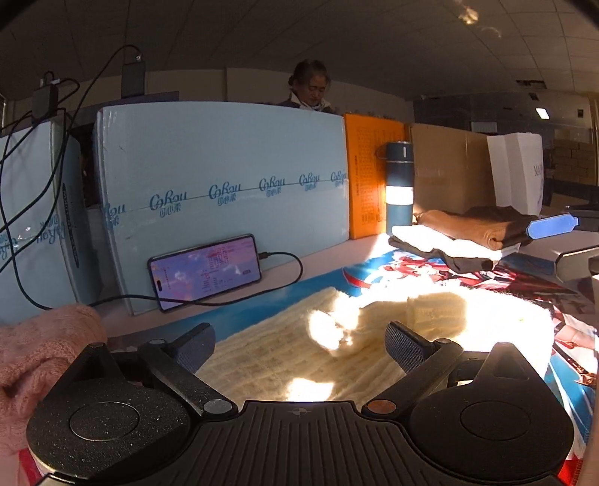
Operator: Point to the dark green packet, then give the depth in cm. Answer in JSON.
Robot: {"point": null, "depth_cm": null}
Operator: Locate an orange box with one point. Answer in JSON.
Robot: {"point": [367, 176]}
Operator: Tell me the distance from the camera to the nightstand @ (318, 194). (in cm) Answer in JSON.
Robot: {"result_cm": null}
Operator: Do you know how wide the phone is, in cm? Answer in JSON.
Robot: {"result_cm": 7.0}
Operator: Does the photo show a cream knitted sweater? Answer in JSON.
Robot: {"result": true}
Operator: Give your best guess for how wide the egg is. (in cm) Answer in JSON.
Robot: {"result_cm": null}
